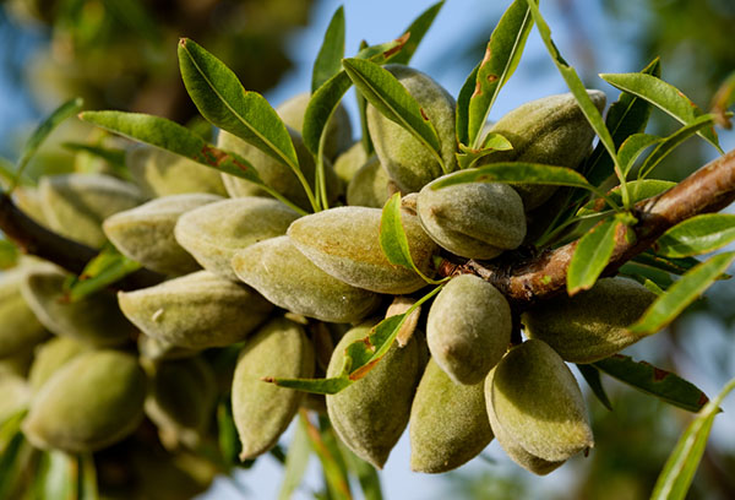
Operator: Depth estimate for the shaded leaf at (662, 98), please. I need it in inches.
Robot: 10.4 inches
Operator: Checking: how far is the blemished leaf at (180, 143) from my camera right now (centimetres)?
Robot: 29.9 centimetres
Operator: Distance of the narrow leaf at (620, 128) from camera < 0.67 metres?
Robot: Yes
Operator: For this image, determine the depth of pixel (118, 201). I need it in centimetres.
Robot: 37.6 centimetres
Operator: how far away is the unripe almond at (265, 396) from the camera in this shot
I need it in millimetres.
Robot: 293 millimetres
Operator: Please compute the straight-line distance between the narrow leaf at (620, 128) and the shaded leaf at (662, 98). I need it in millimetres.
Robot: 25 millimetres
